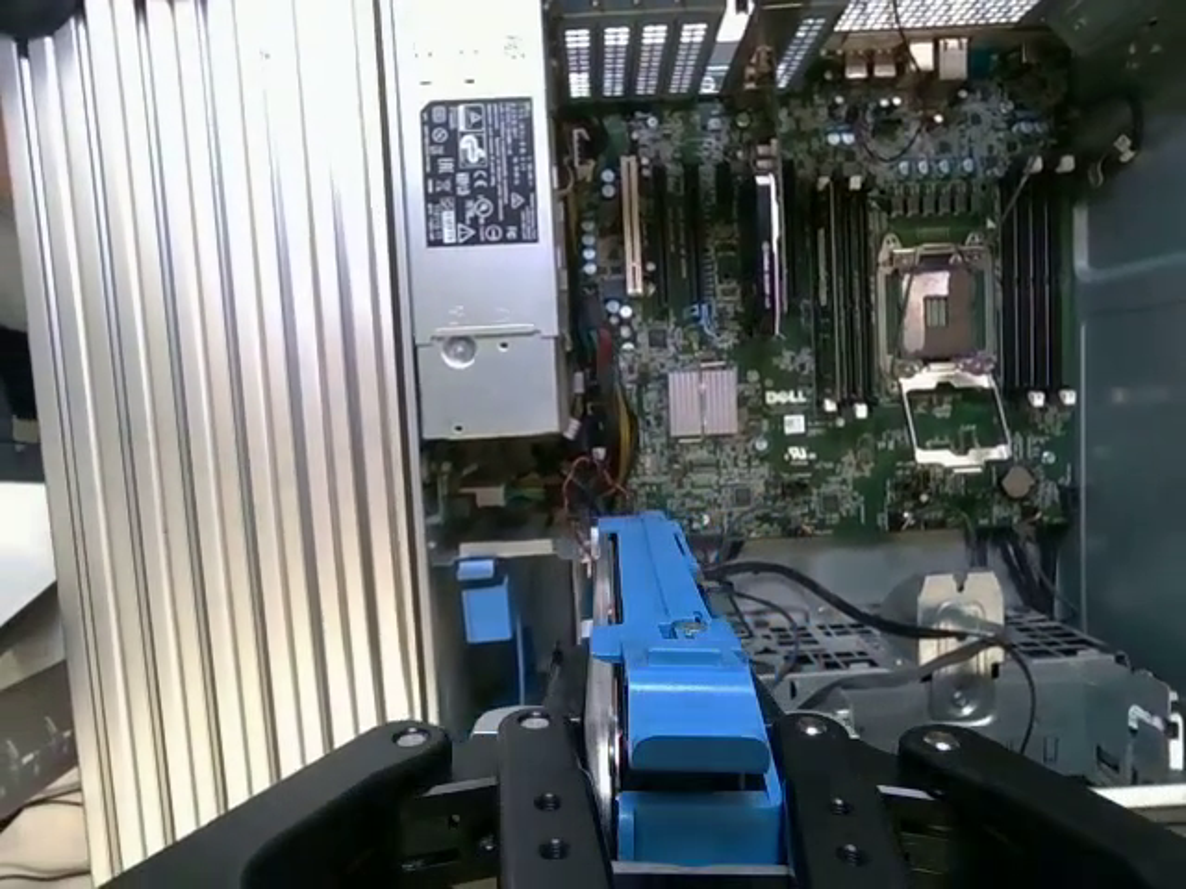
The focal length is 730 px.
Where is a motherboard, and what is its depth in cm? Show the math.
Position in the image: (825, 273)
Opposite edges: (815, 90), (832, 533)
Apparent size = sqrt((832 - 815)^2 + (533 - 90)^2) = 443 px
Real size: about 28.7 cm
Distance = focal length * real size / apparent size = 730 * 28.7 / 443 = 47.3 cm
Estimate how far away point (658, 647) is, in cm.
10.7
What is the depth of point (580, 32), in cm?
37.0
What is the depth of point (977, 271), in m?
0.467
